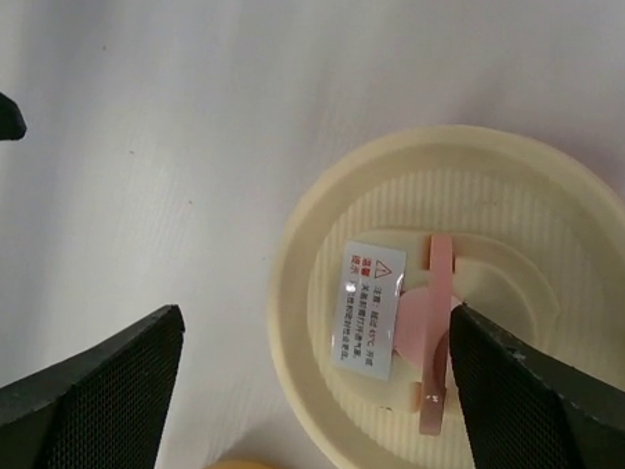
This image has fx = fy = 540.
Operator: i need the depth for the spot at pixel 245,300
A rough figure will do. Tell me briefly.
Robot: The z-distance from the camera to the spot at pixel 245,300 is 0.28 m.
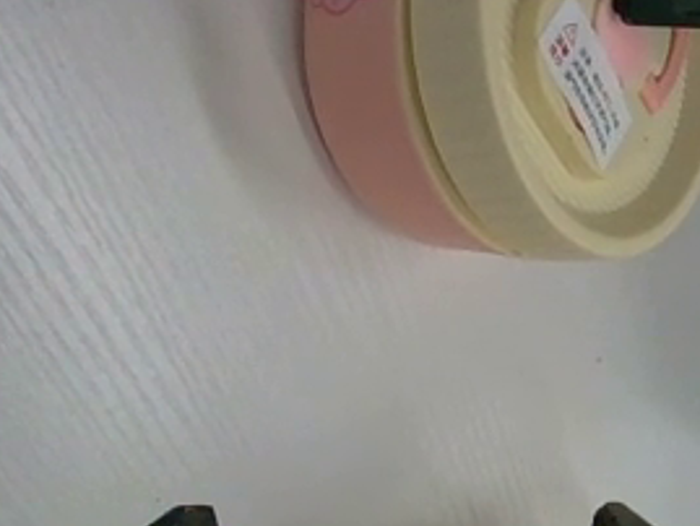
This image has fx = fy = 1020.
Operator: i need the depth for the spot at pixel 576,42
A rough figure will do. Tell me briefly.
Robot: The z-distance from the camera to the spot at pixel 576,42 is 0.25 m.
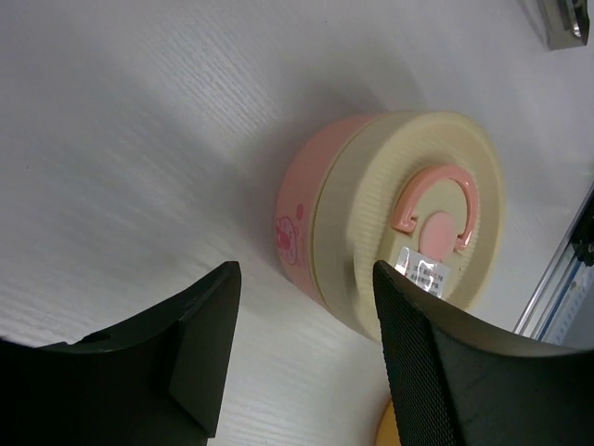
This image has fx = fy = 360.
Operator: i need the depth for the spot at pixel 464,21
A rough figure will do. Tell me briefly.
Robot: The z-distance from the camera to the spot at pixel 464,21 is 0.24 m.
